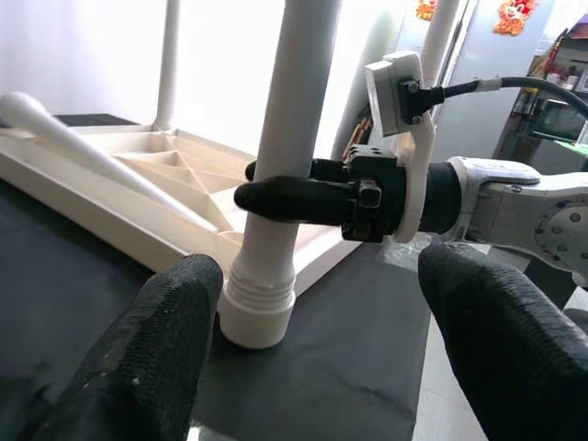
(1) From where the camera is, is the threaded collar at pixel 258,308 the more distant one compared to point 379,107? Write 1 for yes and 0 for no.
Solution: 1
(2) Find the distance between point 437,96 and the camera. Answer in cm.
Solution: Close to 21.1 centimeters.
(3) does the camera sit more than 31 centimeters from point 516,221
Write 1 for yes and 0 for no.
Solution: 0
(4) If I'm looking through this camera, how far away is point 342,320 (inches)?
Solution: It's 13.0 inches away.
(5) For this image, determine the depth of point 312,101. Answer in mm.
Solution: 217 millimeters, roughly.
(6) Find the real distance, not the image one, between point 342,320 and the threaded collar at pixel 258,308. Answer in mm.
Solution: Approximately 98 millimeters.
